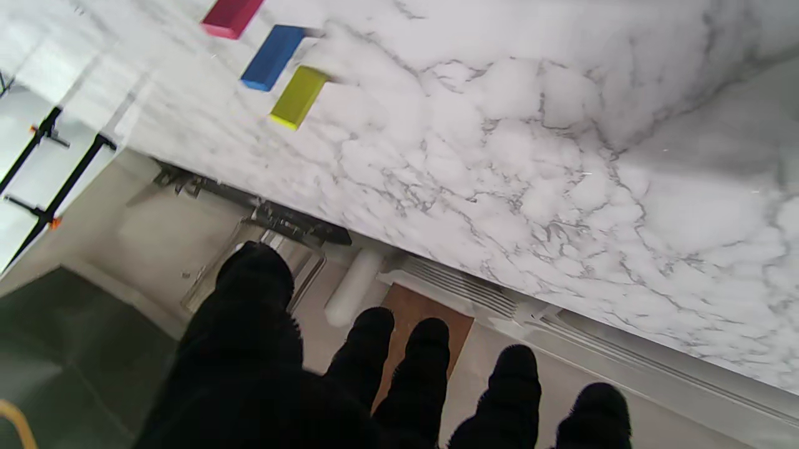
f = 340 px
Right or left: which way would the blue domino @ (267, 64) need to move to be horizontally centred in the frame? right
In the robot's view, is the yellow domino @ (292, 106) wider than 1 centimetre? Yep
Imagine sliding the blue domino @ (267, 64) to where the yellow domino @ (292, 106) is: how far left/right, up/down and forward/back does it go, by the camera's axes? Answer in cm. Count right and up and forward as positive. (0.5, -1.3, 3.1)
